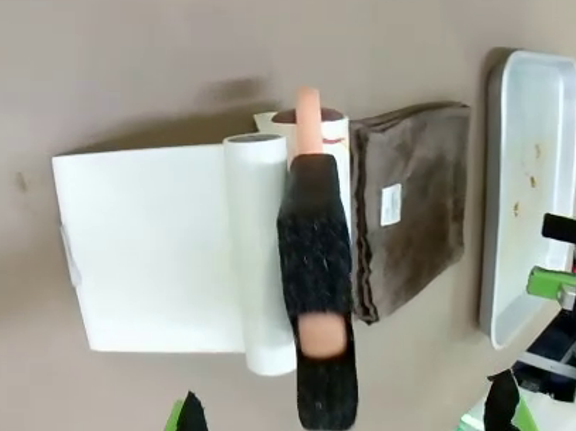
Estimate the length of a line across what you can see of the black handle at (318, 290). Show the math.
Real span ≈ 2.0 cm
Endpoints: (284, 294), (352, 287)
Apparent span = √((352 − 284)² + (294 − 287)²) = 68 px
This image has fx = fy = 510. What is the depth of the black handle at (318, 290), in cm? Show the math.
Depth = focal length × real span ÷ apparent span = 510 × 2.0 ÷ 68 = 15.0 cm
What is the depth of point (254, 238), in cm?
21.1
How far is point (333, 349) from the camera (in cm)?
16.1
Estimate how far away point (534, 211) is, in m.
0.669
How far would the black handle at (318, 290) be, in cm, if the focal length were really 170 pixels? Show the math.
Depth = focal length × real span ÷ apparent span = 170 × 2.0 ÷ 68 = 5.0 cm
